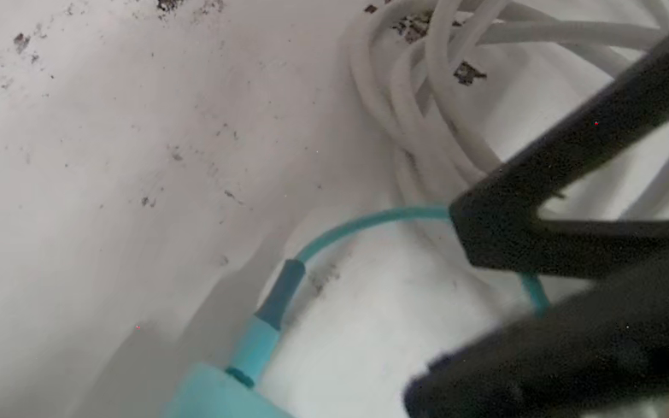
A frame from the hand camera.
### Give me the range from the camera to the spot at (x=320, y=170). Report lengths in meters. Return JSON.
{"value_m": 0.193}

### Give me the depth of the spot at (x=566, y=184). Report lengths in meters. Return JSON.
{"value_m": 0.134}

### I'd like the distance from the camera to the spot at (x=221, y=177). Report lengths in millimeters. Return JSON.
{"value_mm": 180}

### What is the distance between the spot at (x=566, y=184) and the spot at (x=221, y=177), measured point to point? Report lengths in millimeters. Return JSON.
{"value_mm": 90}

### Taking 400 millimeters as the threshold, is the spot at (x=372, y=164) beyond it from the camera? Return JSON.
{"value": false}

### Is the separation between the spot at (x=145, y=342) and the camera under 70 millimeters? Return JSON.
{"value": false}

